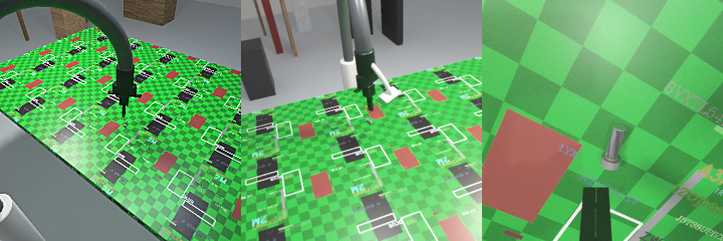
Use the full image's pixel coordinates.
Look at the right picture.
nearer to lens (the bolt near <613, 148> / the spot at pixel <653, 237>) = bolt near <613, 148>
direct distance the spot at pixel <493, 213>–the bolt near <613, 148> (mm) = 110
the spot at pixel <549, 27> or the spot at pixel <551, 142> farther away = spot at pixel <551, 142>
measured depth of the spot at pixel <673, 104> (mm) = 128
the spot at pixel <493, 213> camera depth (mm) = 169
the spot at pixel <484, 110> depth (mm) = 131
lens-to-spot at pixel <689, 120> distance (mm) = 133
